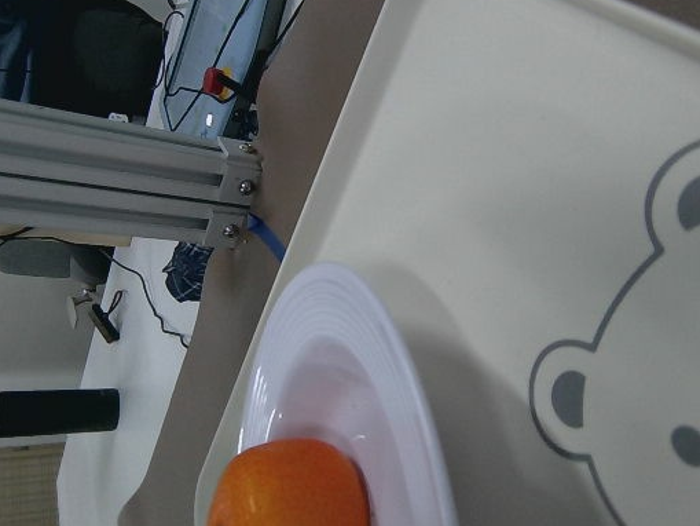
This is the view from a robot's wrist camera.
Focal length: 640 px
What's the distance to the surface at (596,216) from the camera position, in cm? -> Approximately 19.3 cm.
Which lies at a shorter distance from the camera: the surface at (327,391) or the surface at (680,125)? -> The surface at (680,125).
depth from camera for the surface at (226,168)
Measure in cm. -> Approximately 39.3 cm.
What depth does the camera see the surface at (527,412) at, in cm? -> Approximately 21.1 cm.
